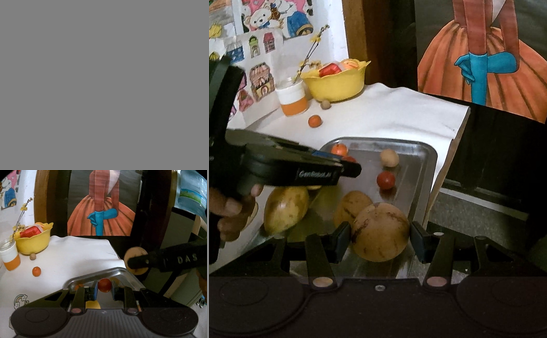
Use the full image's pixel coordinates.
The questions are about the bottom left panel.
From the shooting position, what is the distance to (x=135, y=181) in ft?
1.973

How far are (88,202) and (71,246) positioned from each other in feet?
1.383

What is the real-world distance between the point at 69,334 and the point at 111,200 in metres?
0.818

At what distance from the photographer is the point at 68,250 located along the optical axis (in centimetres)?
40.3

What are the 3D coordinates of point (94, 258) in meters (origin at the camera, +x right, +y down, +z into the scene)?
(-0.036, -0.003, 0.372)

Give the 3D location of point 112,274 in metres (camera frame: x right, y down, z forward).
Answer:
(0.025, 0.045, 0.296)

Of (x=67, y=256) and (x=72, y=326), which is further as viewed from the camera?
(x=67, y=256)

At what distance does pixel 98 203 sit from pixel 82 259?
0.526 m

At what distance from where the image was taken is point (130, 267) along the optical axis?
0.473 ft

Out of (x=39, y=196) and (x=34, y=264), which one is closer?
(x=34, y=264)

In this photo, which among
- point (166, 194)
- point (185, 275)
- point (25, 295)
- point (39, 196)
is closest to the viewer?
point (25, 295)

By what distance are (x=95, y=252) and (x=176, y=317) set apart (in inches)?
15.60

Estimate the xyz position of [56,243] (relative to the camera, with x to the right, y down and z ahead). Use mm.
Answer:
(-244, -86, 446)

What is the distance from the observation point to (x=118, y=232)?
2.832 feet

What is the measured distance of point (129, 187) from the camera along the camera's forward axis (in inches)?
24.67

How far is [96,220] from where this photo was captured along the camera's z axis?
0.736 meters

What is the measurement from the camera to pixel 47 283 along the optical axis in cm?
23.9

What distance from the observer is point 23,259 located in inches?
11.81

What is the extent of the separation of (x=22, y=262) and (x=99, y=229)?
0.640 m

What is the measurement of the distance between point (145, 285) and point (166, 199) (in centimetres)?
85.1

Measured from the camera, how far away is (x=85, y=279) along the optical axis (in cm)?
26.3

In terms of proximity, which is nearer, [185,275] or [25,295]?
[25,295]

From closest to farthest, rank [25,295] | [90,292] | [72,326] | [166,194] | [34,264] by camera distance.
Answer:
[72,326], [90,292], [25,295], [34,264], [166,194]
